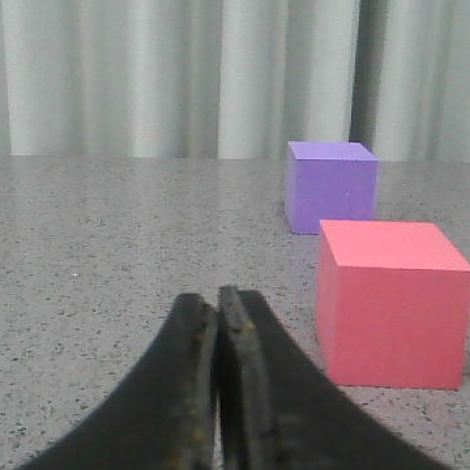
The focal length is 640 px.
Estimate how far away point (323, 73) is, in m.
0.697
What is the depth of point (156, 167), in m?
0.669
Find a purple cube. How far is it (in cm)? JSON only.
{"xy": [332, 175], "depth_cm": 47.4}
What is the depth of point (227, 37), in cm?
67.7
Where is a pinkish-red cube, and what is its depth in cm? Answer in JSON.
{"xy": [392, 280], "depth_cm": 28.2}
